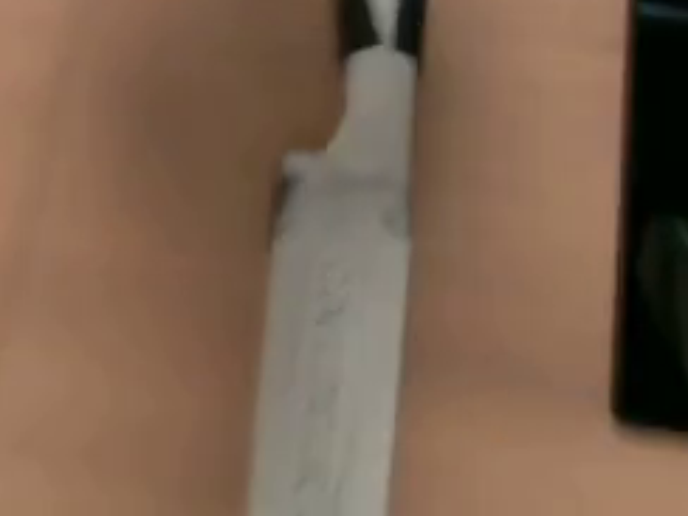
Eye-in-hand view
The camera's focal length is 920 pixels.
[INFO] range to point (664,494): 11.6 in.
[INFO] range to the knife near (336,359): 11.2 in.
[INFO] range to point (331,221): 11.9 in.
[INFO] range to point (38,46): 13.1 in.
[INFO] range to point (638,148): 13.1 in.
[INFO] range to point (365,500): 10.7 in.
